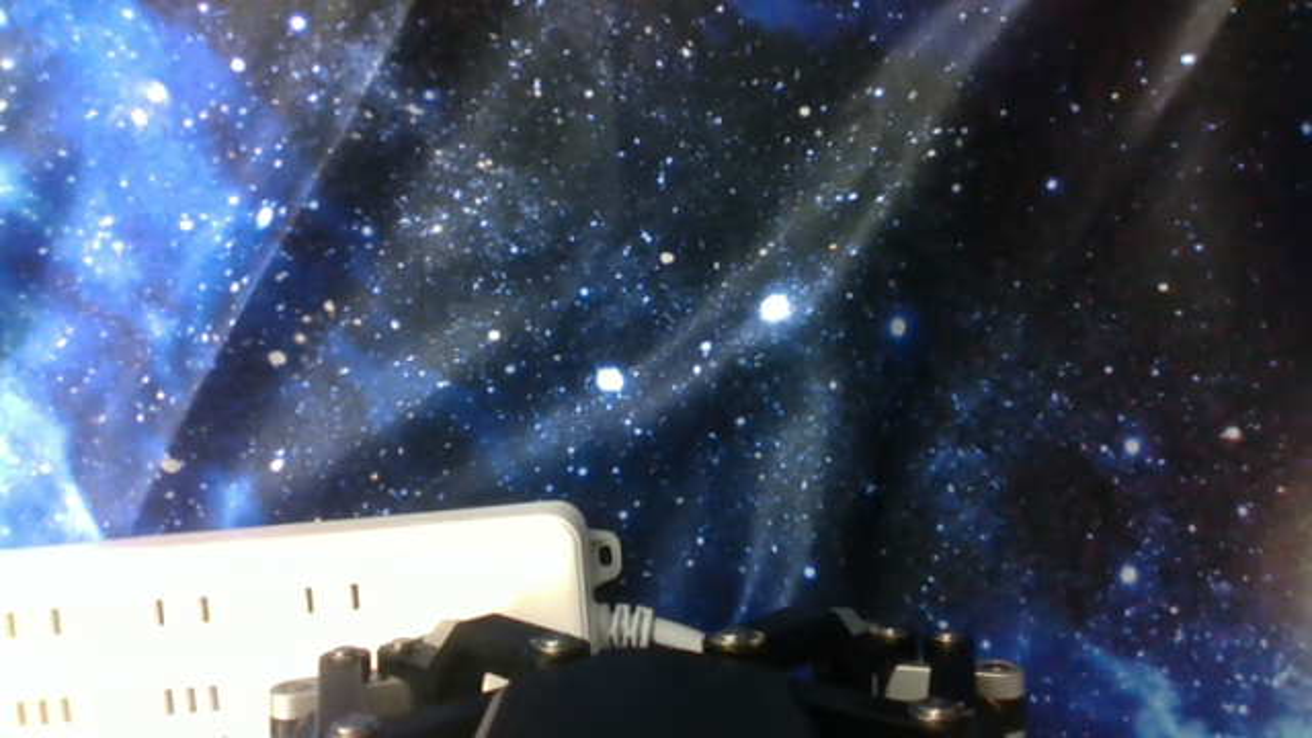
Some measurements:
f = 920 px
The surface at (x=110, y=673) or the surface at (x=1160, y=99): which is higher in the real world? The surface at (x=110, y=673) is higher.
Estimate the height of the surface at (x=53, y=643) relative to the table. Its height is 27 mm.
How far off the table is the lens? It's 282 mm up.
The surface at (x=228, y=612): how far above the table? It's 26 mm up.
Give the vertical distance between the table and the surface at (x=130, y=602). Its height is 26 mm.
